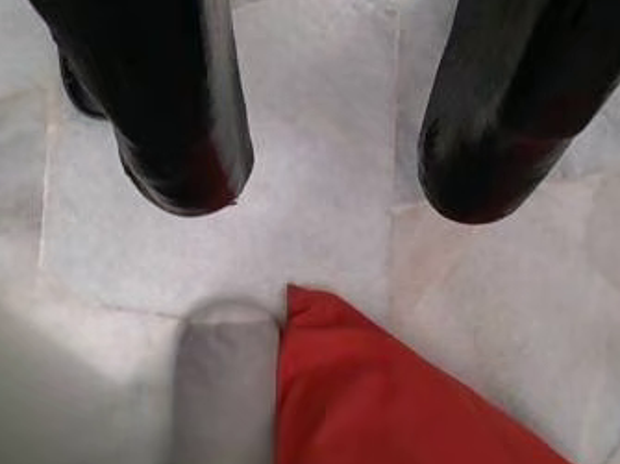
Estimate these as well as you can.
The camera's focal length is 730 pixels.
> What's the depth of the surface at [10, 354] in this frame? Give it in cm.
59 cm
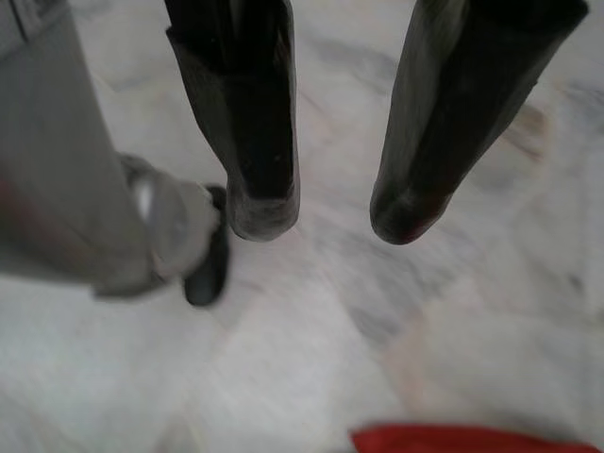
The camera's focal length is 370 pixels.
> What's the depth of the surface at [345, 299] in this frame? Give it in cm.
59 cm
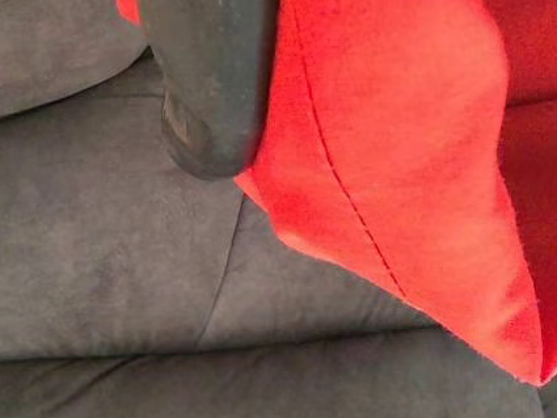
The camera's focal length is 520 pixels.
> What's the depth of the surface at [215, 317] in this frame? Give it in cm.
48 cm
